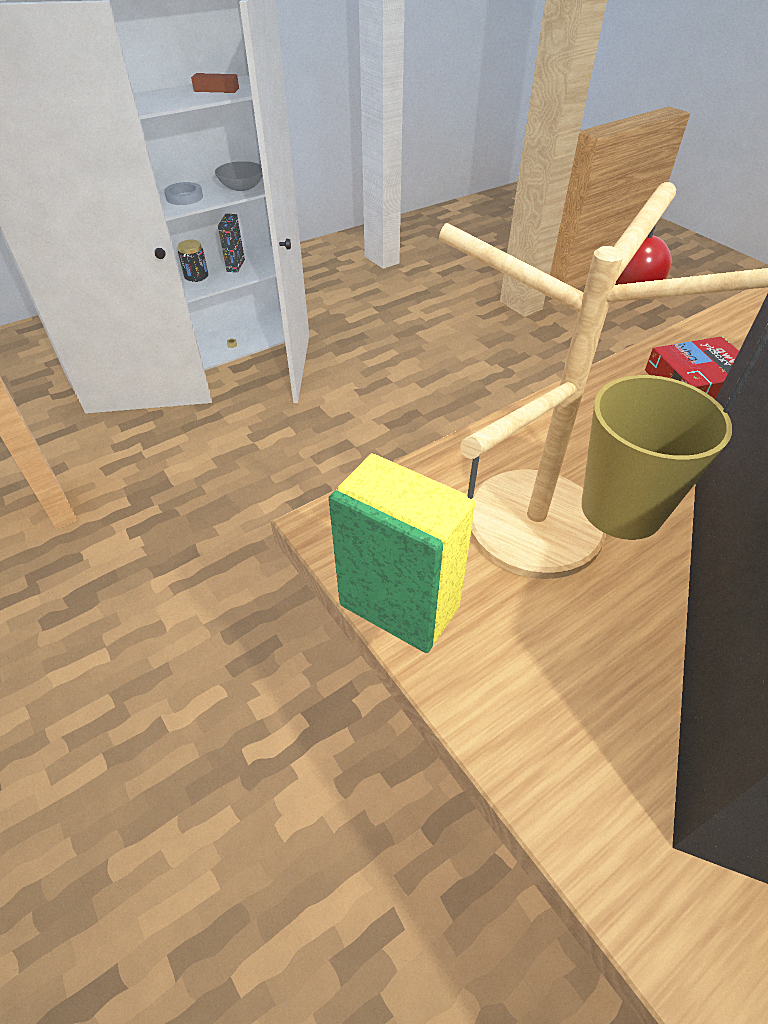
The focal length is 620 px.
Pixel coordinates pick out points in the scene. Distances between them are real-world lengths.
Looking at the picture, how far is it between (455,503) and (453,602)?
0.073m

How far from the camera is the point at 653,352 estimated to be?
633 millimetres

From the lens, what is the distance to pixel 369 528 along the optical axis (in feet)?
0.944

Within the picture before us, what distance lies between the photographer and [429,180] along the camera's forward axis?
291.5cm

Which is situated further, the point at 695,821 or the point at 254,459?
the point at 254,459

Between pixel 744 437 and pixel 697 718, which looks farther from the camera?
pixel 744 437

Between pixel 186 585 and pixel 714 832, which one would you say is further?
pixel 186 585

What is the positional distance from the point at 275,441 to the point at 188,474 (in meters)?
0.270

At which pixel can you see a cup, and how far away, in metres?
(640,476), 0.351 metres

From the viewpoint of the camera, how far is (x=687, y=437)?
0.387 metres

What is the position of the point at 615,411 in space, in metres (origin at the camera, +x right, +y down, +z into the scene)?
(0.147, -0.064, 0.394)

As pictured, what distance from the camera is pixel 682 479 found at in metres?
0.349

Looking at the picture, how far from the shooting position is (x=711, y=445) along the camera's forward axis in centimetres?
36.4

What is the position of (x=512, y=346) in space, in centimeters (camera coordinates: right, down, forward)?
(45.5, -58.6, 219.5)

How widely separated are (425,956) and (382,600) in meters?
0.968

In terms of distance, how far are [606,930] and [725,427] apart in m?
0.279

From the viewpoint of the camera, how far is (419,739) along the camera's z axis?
4.105ft

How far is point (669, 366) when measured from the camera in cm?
61.4
